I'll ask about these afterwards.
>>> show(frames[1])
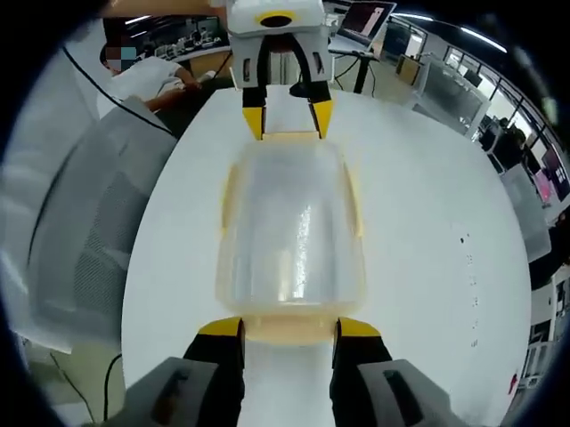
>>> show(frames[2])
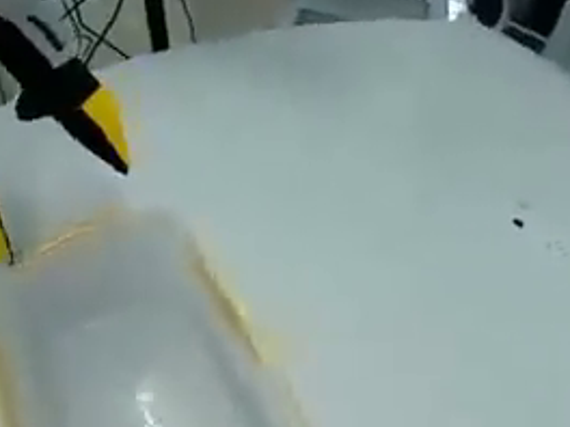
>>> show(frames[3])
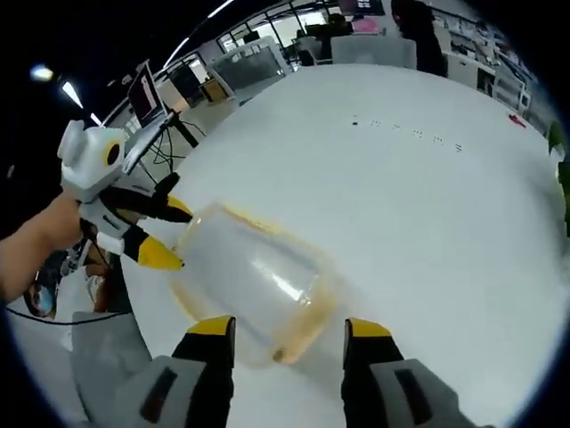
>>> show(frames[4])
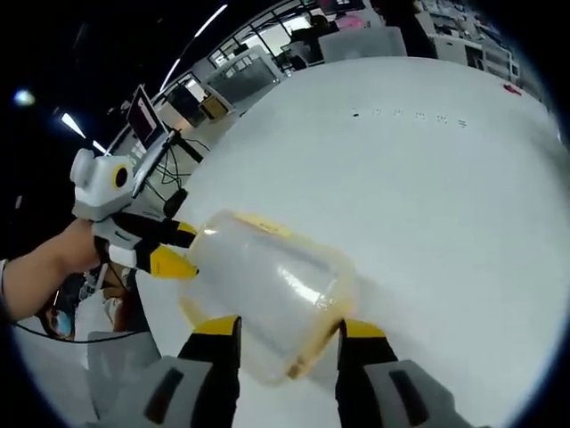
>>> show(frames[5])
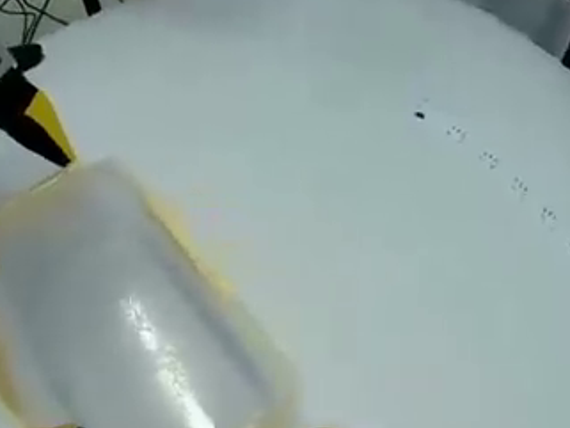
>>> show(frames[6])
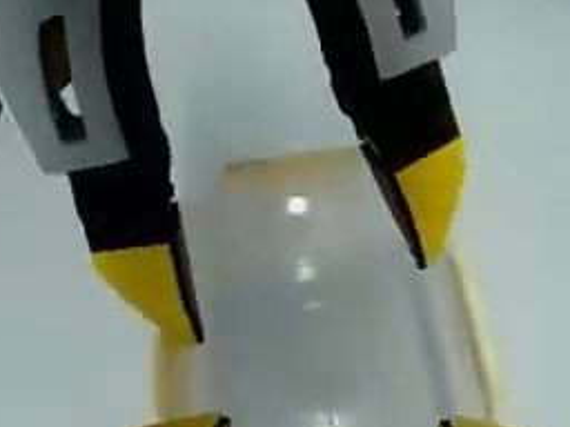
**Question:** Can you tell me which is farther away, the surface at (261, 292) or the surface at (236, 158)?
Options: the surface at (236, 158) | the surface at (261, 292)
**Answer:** the surface at (236, 158)

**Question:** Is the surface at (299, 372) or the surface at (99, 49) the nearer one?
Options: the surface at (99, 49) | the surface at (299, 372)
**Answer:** the surface at (99, 49)

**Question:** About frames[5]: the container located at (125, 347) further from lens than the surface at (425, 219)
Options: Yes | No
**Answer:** No

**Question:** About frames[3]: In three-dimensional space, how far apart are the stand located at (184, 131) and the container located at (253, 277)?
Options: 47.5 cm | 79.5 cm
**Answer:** 79.5 cm

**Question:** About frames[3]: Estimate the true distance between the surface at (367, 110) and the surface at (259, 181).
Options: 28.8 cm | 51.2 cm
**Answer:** 28.8 cm

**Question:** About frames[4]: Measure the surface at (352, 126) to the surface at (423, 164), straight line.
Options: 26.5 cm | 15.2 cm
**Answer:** 15.2 cm

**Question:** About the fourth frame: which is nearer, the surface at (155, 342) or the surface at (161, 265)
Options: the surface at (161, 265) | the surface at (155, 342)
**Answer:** the surface at (161, 265)

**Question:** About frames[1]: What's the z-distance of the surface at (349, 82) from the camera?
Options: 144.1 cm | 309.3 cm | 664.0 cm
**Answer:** 144.1 cm

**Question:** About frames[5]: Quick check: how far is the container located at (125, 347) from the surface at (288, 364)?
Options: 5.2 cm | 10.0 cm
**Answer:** 10.0 cm

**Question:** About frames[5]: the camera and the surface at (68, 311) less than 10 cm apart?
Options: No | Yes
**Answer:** No

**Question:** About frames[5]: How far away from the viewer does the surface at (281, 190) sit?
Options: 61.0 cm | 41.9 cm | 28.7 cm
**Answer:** 28.7 cm

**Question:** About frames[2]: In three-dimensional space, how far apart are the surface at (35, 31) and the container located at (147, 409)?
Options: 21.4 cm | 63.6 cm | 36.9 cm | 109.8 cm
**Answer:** 21.4 cm

